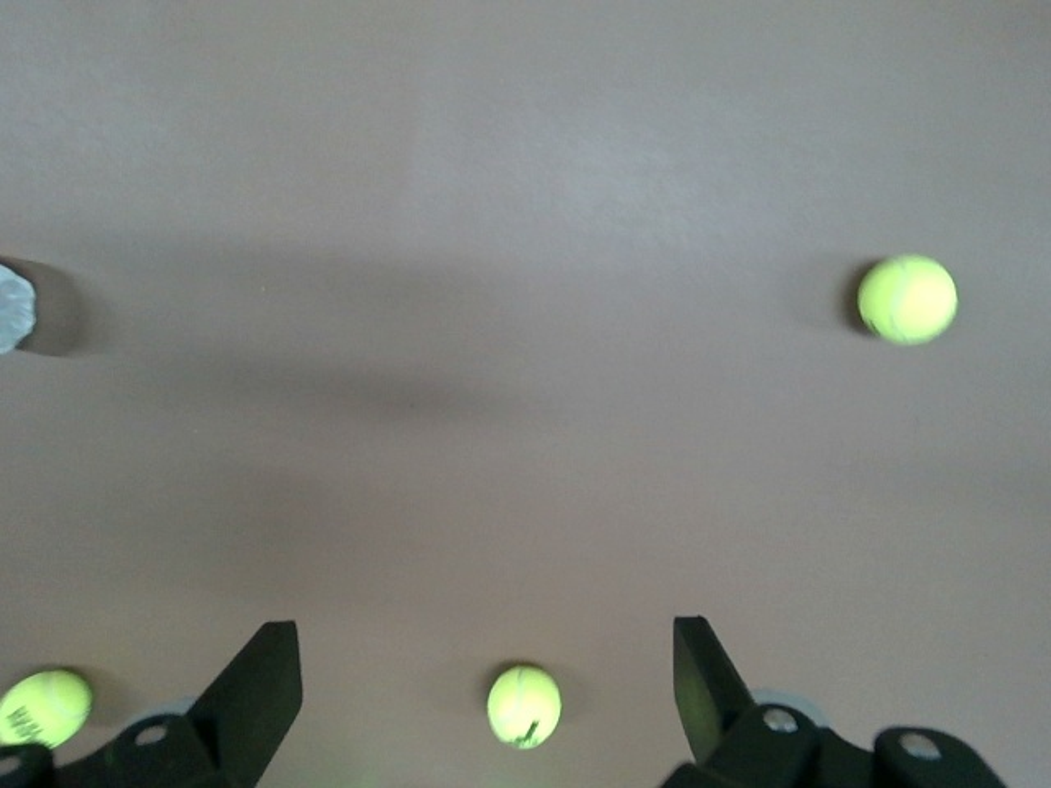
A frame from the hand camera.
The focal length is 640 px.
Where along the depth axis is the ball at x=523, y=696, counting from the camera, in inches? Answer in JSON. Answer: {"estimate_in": 22.5}
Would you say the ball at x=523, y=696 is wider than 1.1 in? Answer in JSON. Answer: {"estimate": true}
